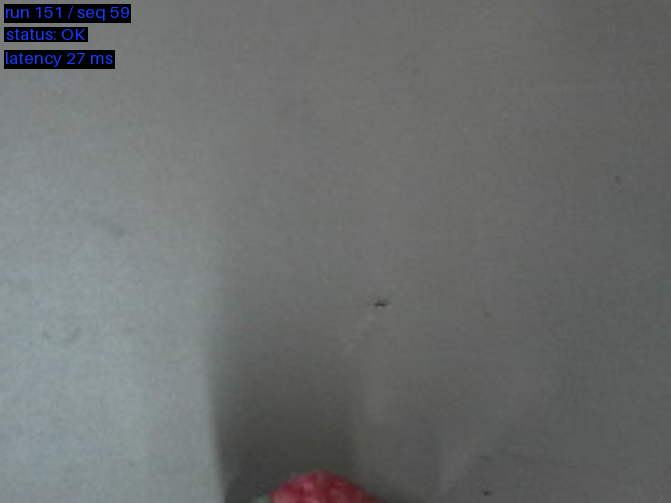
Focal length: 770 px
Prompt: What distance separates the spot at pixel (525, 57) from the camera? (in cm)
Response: The depth is 14.0 centimetres.

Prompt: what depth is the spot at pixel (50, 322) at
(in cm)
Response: The depth is 14.6 centimetres.

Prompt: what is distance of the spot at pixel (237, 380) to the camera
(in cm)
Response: Around 14.9 centimetres.

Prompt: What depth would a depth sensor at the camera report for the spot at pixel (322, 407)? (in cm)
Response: Roughly 15.1 centimetres from the viewpoint.

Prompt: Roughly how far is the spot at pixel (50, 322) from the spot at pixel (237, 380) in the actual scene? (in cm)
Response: Straight line: 3.8 centimetres.

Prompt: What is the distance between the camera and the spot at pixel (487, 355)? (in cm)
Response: Roughly 15.0 centimetres.

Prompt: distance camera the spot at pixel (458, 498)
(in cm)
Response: About 15.5 centimetres.

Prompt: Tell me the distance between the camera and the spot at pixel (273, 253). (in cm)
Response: I'd say 14.5 centimetres.

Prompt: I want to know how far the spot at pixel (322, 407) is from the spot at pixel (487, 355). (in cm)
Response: approx 3.3 centimetres

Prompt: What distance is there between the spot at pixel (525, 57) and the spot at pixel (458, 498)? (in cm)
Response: Estimated: 8.5 centimetres.

